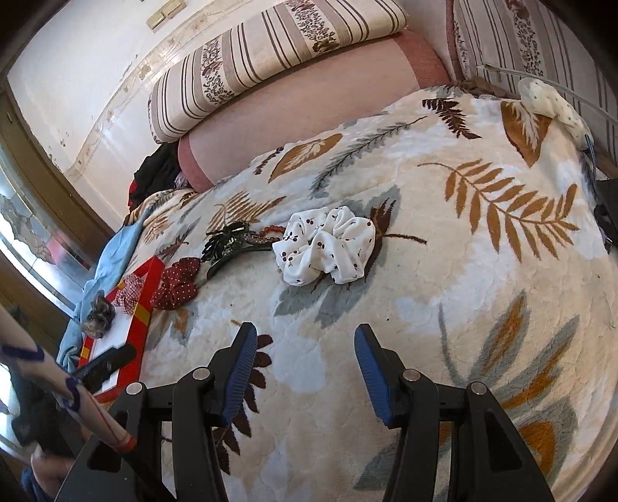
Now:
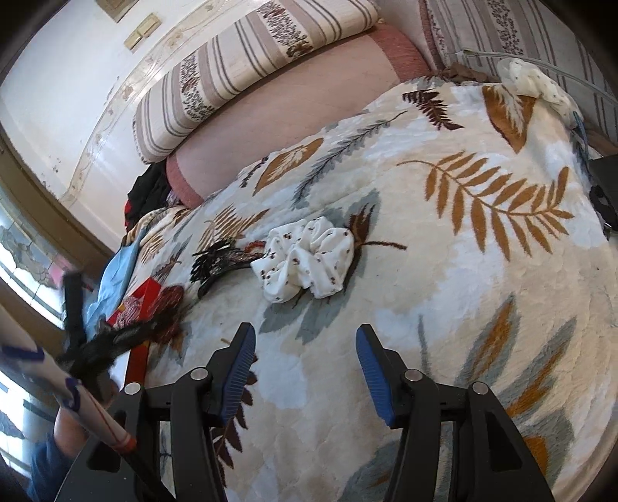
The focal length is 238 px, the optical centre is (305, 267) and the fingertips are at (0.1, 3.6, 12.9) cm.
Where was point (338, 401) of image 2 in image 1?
[358, 384]
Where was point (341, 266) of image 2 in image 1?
[363, 254]
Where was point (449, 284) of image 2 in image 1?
[467, 277]
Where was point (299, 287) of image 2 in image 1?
[319, 271]
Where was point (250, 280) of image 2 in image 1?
[265, 263]
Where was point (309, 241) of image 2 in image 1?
[332, 227]
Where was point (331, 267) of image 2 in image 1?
[355, 254]
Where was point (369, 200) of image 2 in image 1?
[390, 195]
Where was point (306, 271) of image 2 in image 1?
[330, 255]
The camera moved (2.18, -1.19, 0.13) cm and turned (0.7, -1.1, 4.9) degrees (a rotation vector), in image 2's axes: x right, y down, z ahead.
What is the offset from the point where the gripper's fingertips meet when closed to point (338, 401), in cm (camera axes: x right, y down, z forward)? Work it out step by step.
Match in image 1: (358, 384)
Lens distortion: too large to triangulate
Depth ~ 13.0 cm
Right of the camera ~ 2.1 cm
Down from the camera ~ 8.4 cm
From the fingertips = (right, down, depth) - fingertips = (2.1, 8.4, 13.0) - (0.1, 3.6, 12.9) = (2.0, 4.8, 0.1) cm
Between the fingers? no
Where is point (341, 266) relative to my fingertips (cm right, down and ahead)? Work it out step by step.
Match in image 1: (363, 254)
Lens distortion: small
Without the rotation = (363, 254) rotated by (-0.7, 1.1, -4.9) degrees = (367, 252)
Shift in x = 367 - 341 = 26 px
Pixels from centre = 367 - 305 = 62 px
Depth = (focal length * move right - pixels from centre * move ahead) / shift = (238 * 2.18 - 62 * 0.13) / 26 = (518.84 - 8.06) / 26 = 510.78 / 26 = 19.6 cm
Right of the camera = (x - centre x) * depth / focal length = (341 - 305) * 19.6 / 238 = 3.0 cm
Down from the camera = (y - centre y) * depth / focal length = (266 - 267) * 19.6 / 238 = -0.1 cm
From the fingertips = (right, down, depth) - fingertips = (3.0, -0.1, 19.6) - (0.1, 3.6, 12.9) = (2.9, -3.7, 6.7) cm
Between the fingers? no
